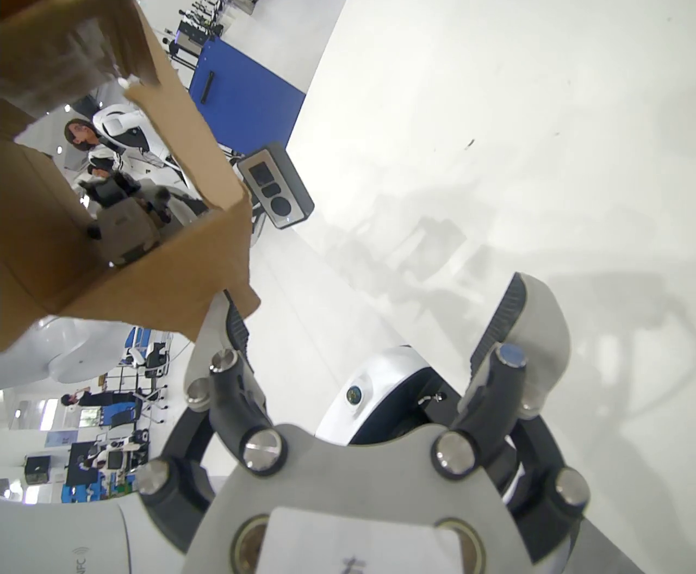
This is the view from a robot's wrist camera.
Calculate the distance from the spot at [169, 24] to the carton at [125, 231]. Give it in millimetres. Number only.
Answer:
6853
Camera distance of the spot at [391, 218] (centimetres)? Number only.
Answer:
32.1
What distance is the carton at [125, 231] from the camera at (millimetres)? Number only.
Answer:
109
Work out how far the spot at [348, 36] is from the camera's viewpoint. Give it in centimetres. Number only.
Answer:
49.1
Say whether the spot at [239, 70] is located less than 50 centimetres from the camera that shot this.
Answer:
No.
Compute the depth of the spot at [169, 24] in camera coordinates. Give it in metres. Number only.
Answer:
4.205
